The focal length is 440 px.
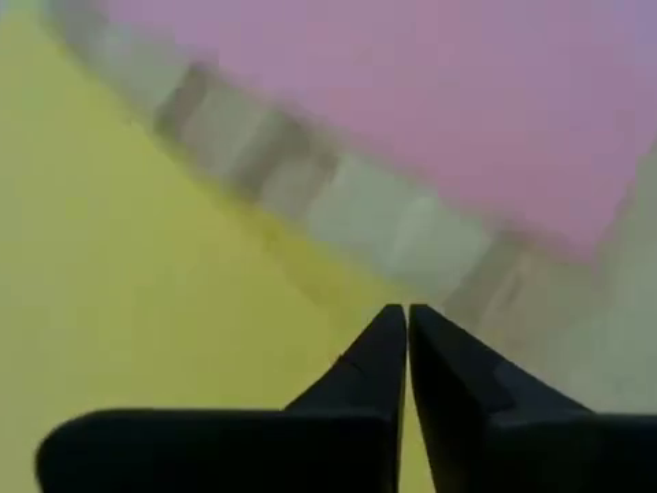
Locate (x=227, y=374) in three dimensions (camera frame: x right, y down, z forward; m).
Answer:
(-0.045, 0.057, 0.200)

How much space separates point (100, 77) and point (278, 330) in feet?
0.481

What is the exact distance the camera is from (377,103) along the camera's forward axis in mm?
198

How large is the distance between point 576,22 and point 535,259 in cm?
10.6

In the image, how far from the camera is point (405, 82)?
0.645 feet

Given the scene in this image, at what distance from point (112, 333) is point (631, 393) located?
0.750ft

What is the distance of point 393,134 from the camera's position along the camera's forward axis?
197 millimetres

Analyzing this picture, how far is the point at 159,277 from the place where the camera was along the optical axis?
0.206 m

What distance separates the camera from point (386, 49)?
0.651ft

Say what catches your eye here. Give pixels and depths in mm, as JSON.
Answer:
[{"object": "pink sheet", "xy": [461, 95], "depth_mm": 193}]

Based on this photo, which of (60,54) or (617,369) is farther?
(60,54)

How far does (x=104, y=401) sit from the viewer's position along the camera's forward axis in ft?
0.675

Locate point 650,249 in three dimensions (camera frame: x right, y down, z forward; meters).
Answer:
(0.137, 0.001, 0.179)

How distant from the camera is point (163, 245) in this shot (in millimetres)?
207

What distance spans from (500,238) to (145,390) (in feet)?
0.565

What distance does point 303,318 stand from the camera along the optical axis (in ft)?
0.646
